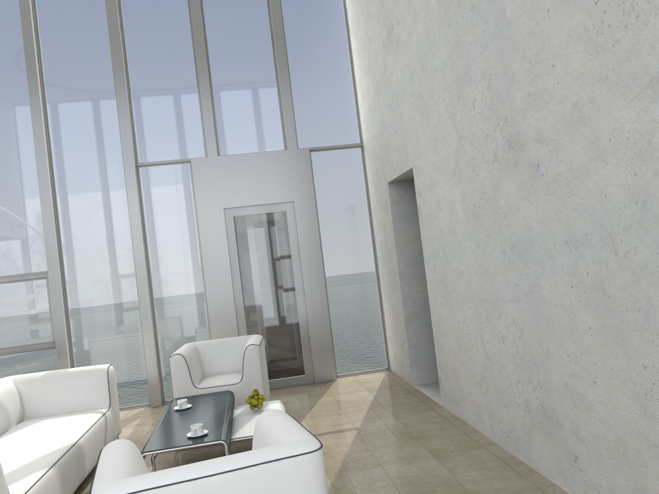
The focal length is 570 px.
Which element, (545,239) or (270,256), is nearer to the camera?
(545,239)

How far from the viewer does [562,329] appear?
9.48 feet

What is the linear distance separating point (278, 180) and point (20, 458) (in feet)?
12.8

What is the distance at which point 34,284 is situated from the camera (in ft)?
20.5

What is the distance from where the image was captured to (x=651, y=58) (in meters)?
2.08

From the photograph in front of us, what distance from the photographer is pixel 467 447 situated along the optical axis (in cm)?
387

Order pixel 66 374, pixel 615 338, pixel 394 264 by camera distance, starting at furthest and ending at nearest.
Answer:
pixel 394 264
pixel 66 374
pixel 615 338

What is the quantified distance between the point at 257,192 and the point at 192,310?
1.53 m

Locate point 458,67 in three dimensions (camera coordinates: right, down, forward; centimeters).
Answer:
(86, -119, 379)

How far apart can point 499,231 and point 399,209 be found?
2480 mm

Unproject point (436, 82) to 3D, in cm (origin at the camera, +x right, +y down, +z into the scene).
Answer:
(79, -122, 423)

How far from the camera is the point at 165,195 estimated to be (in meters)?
6.49

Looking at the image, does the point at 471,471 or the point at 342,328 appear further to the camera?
the point at 342,328

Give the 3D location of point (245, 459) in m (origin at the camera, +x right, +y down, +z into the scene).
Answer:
(-0.30, 0.76, 2.03)

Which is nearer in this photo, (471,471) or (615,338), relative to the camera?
(615,338)

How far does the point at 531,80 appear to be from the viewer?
2902 millimetres

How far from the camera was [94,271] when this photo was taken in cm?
635

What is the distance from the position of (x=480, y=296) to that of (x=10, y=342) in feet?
16.7

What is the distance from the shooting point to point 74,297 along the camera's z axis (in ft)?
20.7

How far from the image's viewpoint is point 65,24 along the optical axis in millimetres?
6415

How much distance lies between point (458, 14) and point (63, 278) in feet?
16.2

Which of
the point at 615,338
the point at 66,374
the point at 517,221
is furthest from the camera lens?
the point at 66,374

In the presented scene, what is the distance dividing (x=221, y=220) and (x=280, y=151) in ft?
3.44
